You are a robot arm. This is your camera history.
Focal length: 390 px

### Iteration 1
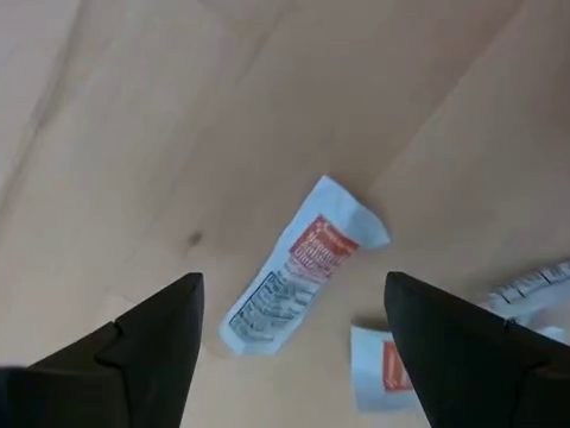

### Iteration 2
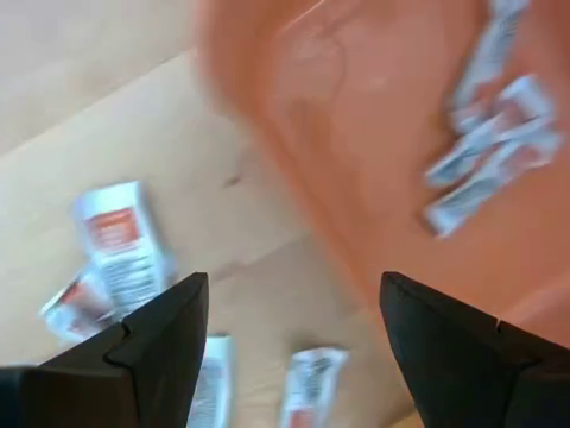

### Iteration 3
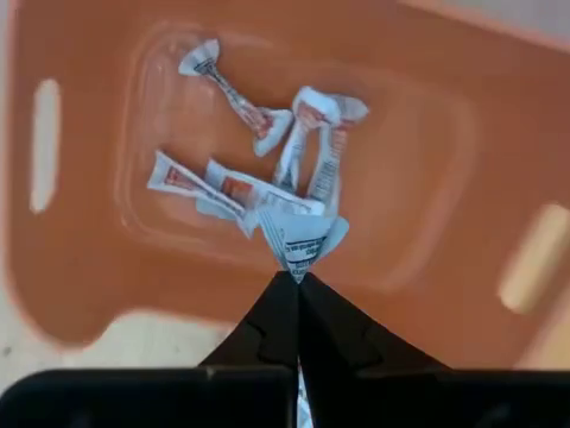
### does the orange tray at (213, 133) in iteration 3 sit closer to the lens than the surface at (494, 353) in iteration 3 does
yes

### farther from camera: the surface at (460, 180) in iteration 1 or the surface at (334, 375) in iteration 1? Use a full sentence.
Between the surface at (460, 180) in iteration 1 and the surface at (334, 375) in iteration 1, the one lying at greater depth is the surface at (334, 375) in iteration 1.

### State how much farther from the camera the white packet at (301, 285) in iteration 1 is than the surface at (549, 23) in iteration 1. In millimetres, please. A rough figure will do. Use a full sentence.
The extra depth of the white packet at (301, 285) in iteration 1 over the surface at (549, 23) in iteration 1 is 29 millimetres.

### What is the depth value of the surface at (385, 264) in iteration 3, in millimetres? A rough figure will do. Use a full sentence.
The camera depth at the surface at (385, 264) in iteration 3 is 220 millimetres.

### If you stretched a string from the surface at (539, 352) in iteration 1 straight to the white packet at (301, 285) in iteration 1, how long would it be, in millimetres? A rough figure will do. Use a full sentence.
The distance separating the surface at (539, 352) in iteration 1 and the white packet at (301, 285) in iteration 1 is roughly 73 millimetres.

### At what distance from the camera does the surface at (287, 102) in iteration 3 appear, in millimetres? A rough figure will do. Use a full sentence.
The estimated depth of the surface at (287, 102) in iteration 3 from the camera is 182 millimetres.

